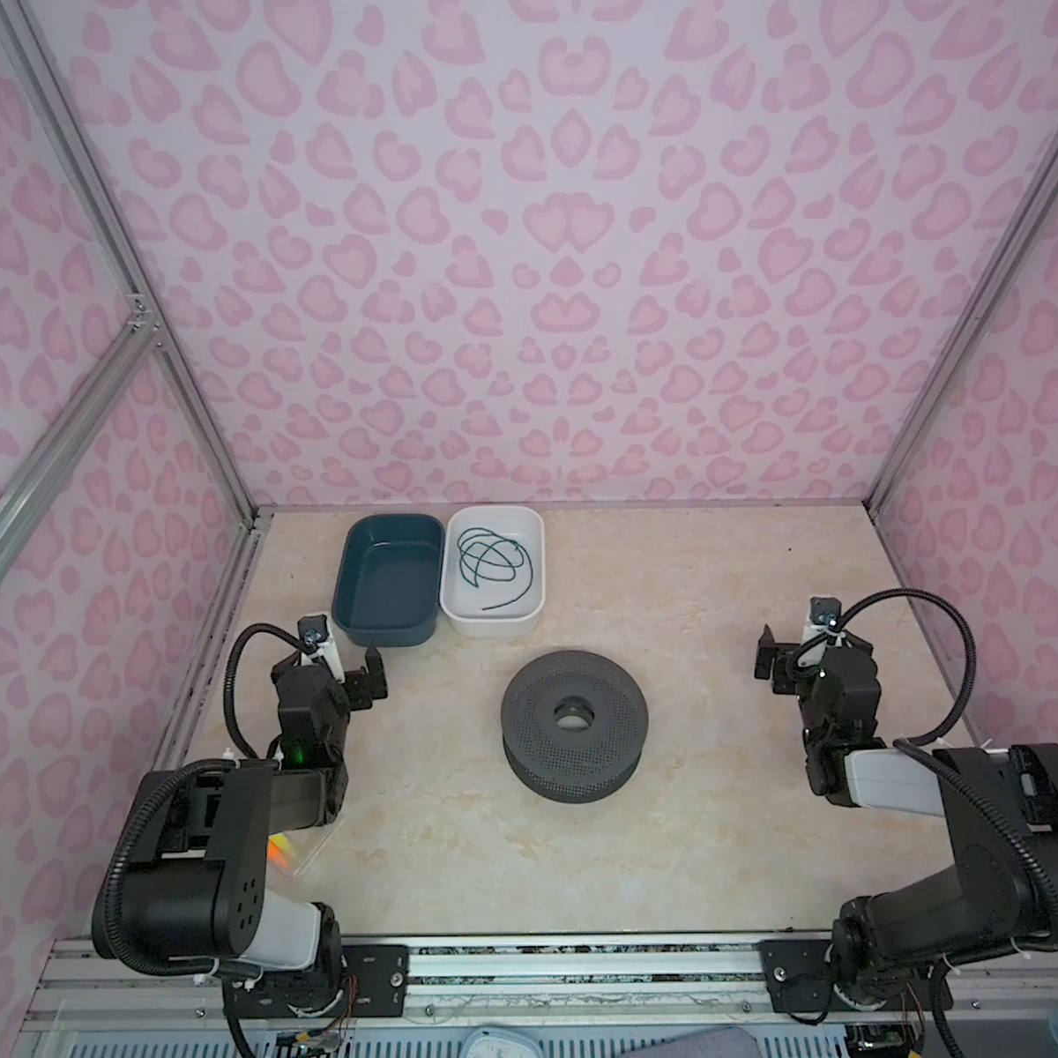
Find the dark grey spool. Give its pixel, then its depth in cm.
(574, 722), 94.8 cm
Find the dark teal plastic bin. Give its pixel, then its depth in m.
(392, 571), 1.141 m
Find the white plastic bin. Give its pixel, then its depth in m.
(492, 564), 1.095 m
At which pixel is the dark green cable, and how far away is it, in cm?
(483, 553), 115.0 cm
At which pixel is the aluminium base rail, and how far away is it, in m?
(62, 982), 0.769 m
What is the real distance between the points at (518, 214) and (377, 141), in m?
0.19
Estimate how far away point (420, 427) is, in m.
1.13
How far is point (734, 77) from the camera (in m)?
0.77
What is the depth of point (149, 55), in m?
0.74
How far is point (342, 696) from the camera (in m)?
0.82
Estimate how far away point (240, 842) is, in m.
0.46
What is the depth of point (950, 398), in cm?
105.4
